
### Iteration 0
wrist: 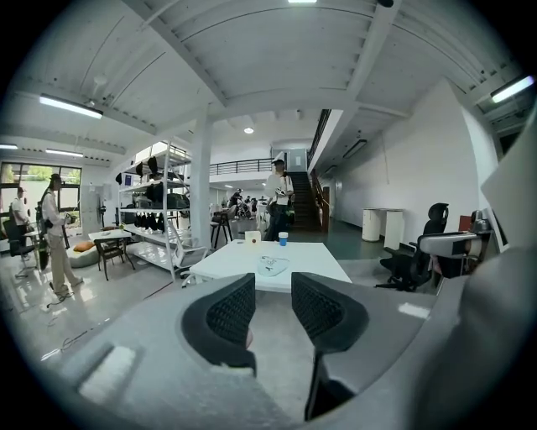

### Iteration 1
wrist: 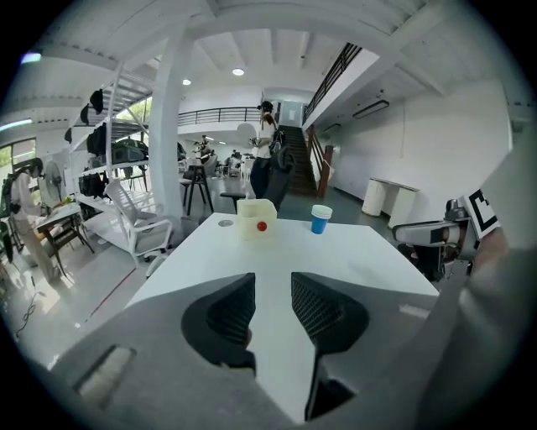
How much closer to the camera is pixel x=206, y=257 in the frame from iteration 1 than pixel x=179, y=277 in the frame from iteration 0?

123 cm

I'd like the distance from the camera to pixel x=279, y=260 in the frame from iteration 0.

approx. 69 cm

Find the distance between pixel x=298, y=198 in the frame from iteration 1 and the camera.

approx. 279 cm

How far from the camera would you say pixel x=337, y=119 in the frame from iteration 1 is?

approx. 323 cm

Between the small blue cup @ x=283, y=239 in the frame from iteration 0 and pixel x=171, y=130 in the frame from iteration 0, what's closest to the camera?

the small blue cup @ x=283, y=239 in the frame from iteration 0

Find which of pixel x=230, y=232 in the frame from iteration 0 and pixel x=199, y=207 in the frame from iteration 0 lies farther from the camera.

pixel x=230, y=232 in the frame from iteration 0

